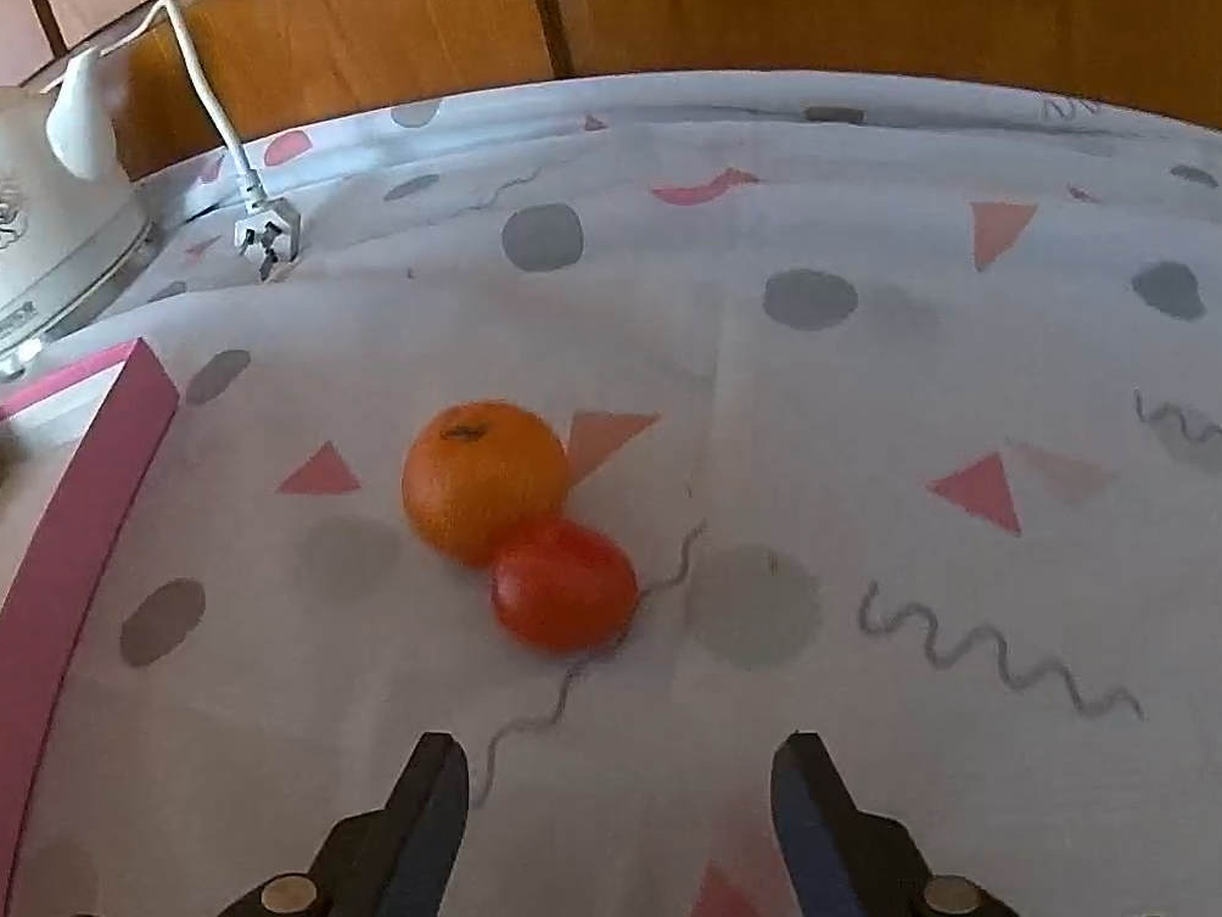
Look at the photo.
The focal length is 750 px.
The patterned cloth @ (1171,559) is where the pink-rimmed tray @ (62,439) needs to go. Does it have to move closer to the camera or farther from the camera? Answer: Closer.
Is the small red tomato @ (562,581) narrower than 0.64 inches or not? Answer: No.
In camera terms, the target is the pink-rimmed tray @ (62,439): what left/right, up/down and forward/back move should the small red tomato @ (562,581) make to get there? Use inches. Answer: Left: 8.9 inches / up: 2.1 inches / forward: 4.1 inches.
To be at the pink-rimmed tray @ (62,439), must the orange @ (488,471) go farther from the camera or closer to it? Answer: Farther.
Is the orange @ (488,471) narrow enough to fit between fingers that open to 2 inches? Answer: Yes.
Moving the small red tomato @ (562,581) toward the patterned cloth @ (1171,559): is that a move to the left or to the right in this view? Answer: Right.
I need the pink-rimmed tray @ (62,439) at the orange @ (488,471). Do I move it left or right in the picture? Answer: Right.
